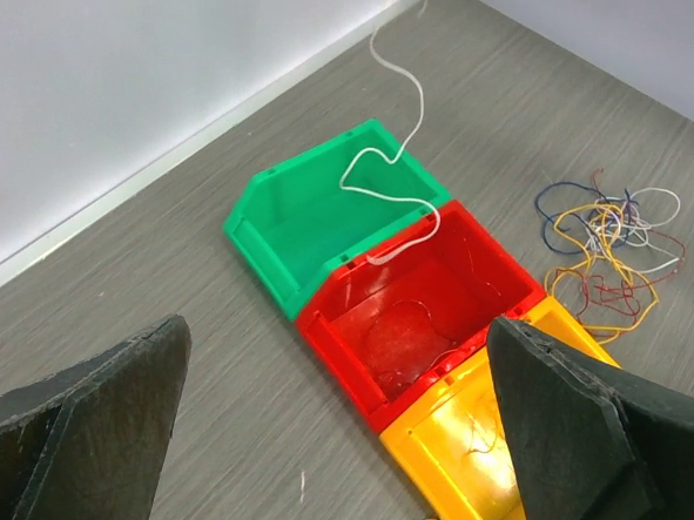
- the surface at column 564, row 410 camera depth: 9.9 cm
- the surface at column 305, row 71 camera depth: 66.5 cm
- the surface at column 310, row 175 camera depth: 50.3 cm
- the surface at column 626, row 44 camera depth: 71.3 cm
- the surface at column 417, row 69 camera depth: 68.0 cm
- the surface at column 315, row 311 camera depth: 43.4 cm
